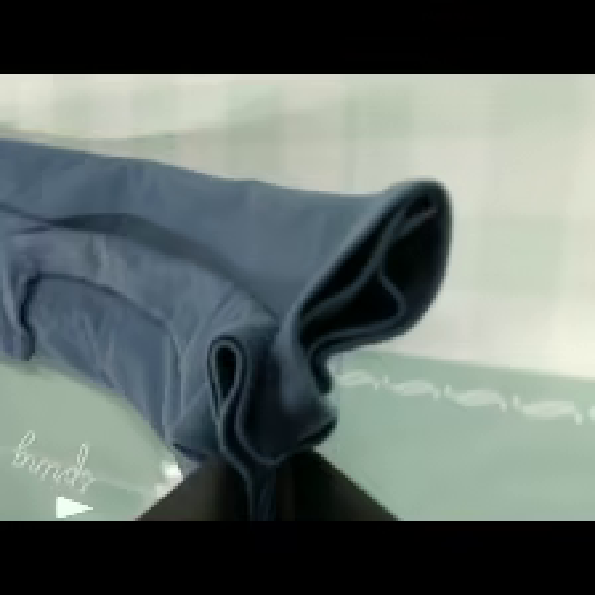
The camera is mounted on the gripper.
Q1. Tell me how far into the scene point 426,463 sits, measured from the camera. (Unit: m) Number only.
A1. 0.350

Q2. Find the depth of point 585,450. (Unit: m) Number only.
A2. 0.308

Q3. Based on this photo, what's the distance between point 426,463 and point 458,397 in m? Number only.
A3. 0.044

